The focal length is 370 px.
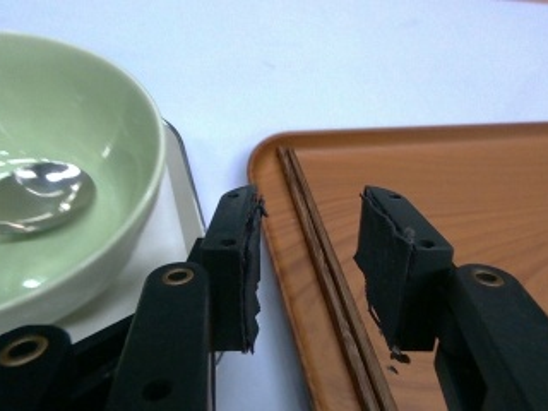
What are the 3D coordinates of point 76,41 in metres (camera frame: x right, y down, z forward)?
(-0.134, -0.111, 0.252)

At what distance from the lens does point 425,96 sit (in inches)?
11.85

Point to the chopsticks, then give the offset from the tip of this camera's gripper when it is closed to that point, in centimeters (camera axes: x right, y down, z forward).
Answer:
[329, 257], offset (1.8, 1.9, 7.4)

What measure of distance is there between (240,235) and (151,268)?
0.343 feet

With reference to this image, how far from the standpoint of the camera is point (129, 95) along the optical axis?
0.480 ft

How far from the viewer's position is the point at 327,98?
0.892 feet

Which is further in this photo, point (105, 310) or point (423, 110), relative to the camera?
point (423, 110)

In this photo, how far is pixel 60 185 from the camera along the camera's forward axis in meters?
0.166

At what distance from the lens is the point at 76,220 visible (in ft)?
0.545

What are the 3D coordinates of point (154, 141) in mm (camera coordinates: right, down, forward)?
(-42, -23, 133)

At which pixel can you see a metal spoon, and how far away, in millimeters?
[33,196], 158 millimeters

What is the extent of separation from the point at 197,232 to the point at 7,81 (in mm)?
100

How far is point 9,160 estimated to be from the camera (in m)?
0.168

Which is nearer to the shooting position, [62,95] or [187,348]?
[187,348]

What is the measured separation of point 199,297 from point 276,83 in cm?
23.0

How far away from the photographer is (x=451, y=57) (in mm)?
348

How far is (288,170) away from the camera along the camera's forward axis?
8.45 inches

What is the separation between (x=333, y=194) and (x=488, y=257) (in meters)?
0.097

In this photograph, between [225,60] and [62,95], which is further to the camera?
[225,60]
